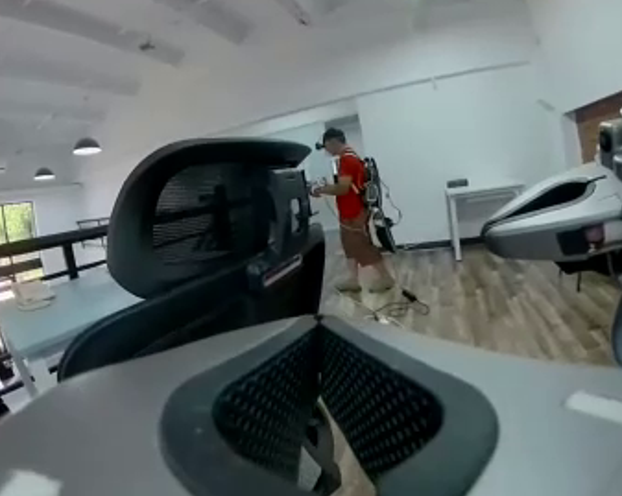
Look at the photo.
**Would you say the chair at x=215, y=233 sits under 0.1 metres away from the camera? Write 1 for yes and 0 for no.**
0

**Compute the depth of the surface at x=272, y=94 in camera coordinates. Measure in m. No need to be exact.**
3.6 metres

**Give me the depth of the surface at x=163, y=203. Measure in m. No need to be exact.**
0.3 metres

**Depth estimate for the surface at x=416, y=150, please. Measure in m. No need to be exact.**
3.2 metres

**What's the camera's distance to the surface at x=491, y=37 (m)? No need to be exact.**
2.4 metres

